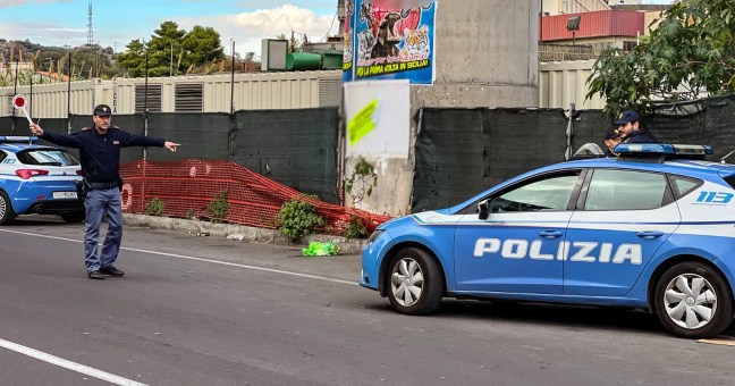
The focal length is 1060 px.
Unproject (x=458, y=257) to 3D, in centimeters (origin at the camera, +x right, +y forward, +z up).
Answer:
(83, 960, -58)

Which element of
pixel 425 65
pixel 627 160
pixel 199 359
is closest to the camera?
pixel 199 359

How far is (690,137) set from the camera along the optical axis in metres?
12.3

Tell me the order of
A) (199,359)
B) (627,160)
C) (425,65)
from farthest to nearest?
(425,65), (627,160), (199,359)

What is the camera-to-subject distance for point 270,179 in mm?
17859

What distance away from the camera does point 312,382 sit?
707 cm

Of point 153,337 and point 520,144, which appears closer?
point 153,337

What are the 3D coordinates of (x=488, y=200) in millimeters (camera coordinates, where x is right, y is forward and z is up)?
(1088, 9562, -66)

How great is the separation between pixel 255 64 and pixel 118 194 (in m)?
25.5

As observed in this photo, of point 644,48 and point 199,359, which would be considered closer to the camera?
point 199,359

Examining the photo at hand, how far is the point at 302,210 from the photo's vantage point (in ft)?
54.7

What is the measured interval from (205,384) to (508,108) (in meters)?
8.64

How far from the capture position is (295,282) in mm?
12375

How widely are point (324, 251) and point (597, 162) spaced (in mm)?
6868

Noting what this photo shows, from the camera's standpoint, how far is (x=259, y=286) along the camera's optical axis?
39.0 feet

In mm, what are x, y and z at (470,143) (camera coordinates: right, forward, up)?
(1470, 15203, 707)

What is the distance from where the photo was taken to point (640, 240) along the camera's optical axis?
8.70 metres

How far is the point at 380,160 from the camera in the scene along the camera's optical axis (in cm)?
1631

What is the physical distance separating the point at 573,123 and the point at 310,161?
5124 mm

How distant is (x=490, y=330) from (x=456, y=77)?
738 cm

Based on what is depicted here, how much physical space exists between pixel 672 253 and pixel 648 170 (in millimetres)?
821

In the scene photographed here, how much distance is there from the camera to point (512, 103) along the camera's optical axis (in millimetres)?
16234

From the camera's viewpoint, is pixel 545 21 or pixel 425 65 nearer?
pixel 425 65
